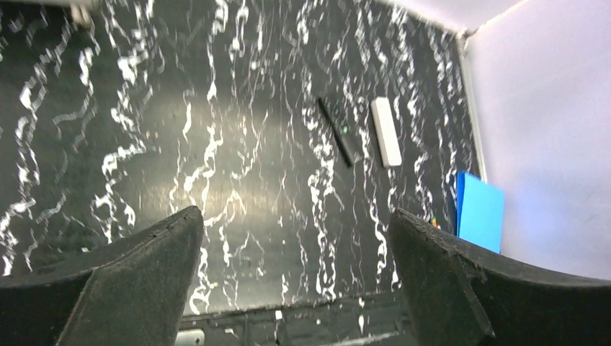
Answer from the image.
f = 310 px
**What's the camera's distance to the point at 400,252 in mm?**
131 mm

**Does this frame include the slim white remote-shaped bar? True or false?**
true

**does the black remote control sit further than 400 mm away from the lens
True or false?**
true

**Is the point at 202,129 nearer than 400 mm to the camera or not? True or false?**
false

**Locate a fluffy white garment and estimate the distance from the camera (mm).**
I don't see the fluffy white garment anywhere in the frame.

